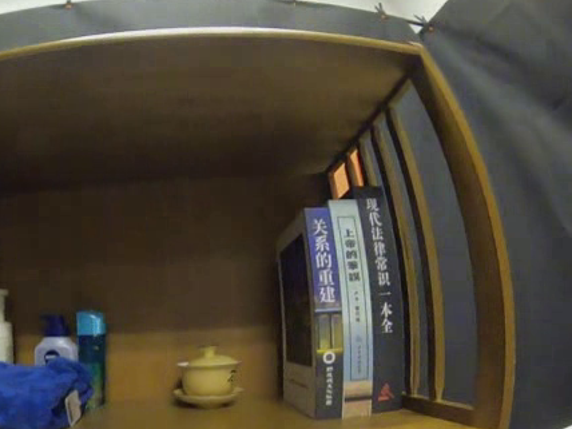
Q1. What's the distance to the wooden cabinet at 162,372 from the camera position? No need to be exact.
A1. 22 inches

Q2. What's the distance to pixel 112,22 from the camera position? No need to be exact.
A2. 39 inches

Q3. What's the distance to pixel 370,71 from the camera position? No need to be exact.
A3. 17 inches

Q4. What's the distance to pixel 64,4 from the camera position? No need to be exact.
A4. 39 inches

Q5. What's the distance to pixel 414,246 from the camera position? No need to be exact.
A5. 20 inches

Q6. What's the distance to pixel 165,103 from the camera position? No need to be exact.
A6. 18 inches

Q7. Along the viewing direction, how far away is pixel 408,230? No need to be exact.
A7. 20 inches

